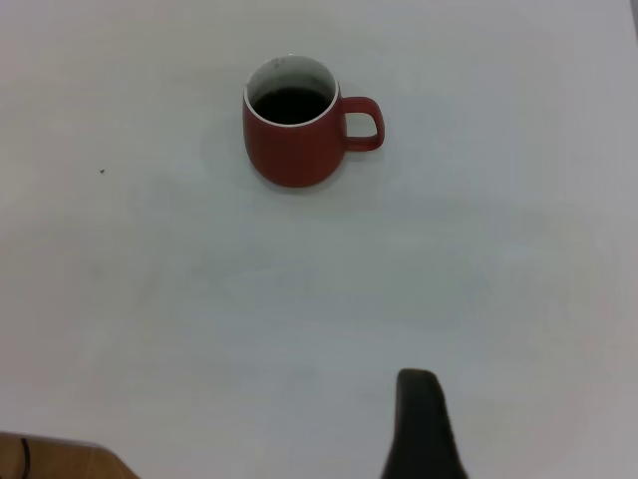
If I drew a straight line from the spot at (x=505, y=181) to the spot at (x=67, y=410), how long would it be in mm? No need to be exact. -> 433
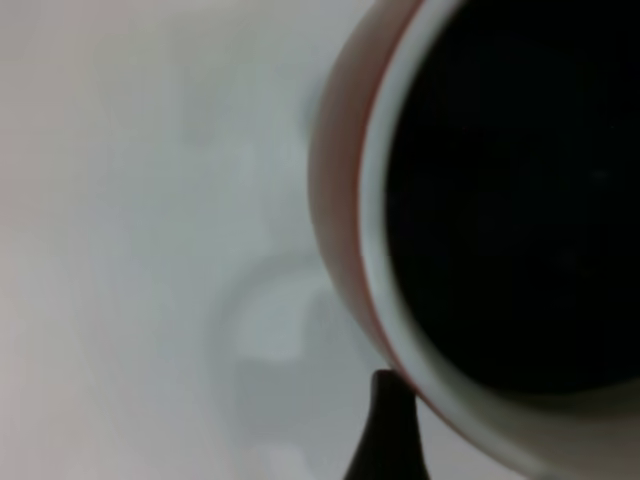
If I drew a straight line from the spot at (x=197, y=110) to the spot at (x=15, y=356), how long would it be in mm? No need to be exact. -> 96
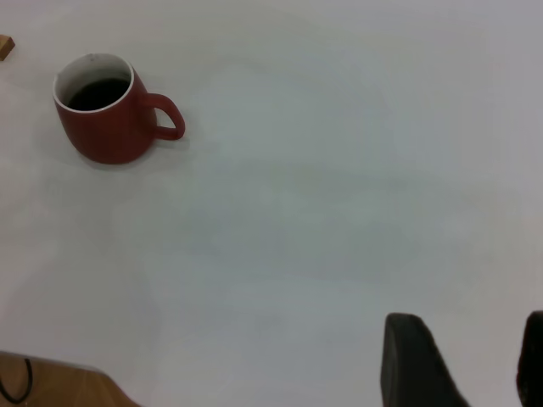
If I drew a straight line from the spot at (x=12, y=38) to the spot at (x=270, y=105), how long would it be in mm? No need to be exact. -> 351
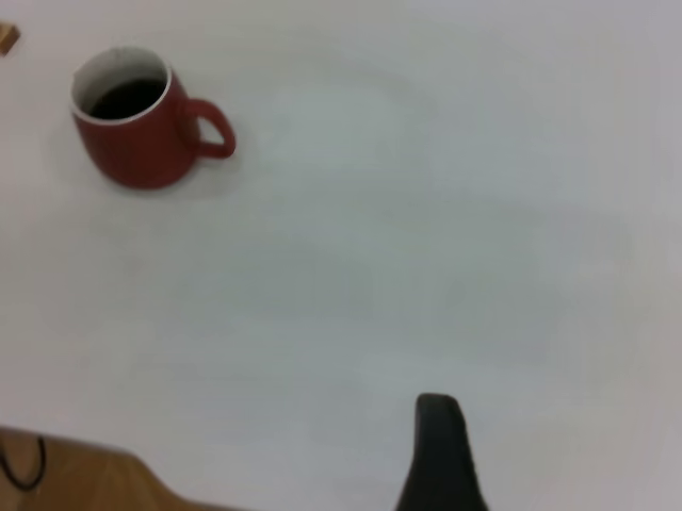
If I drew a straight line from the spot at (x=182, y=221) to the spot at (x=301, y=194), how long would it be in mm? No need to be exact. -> 105
